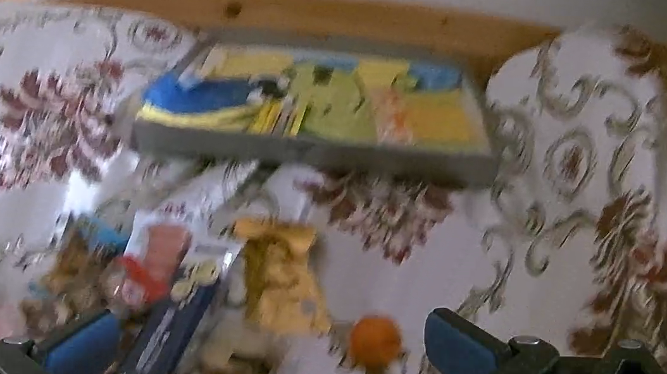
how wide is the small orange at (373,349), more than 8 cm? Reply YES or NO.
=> NO.
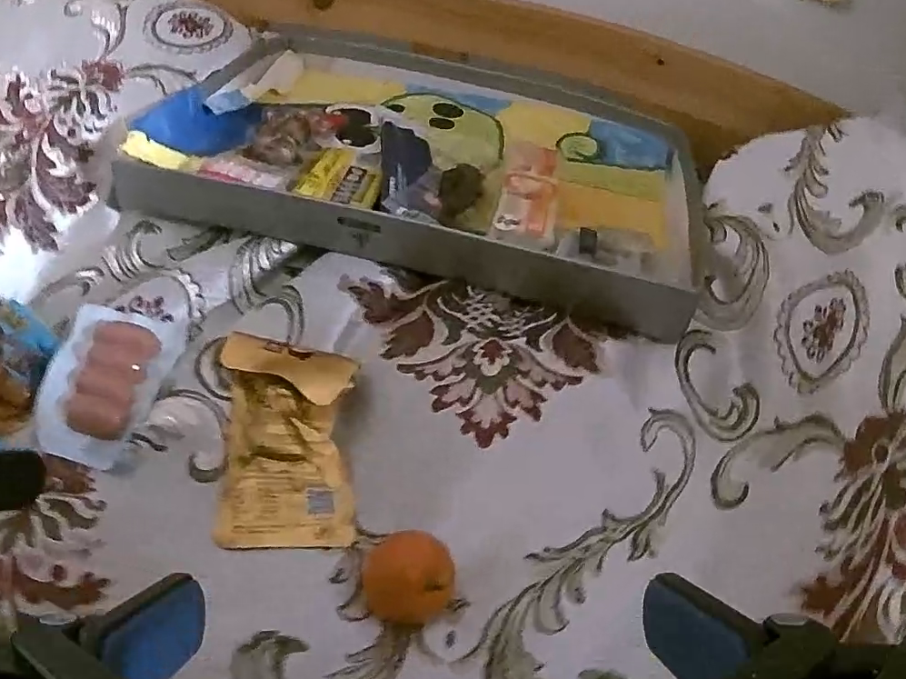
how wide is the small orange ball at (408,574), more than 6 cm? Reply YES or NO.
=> NO.
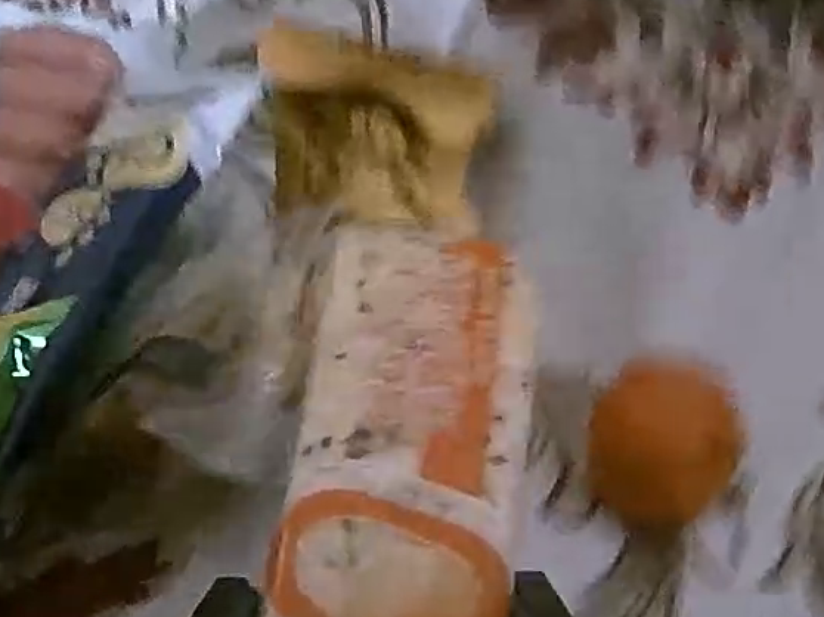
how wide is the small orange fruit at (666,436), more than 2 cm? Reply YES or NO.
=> YES.
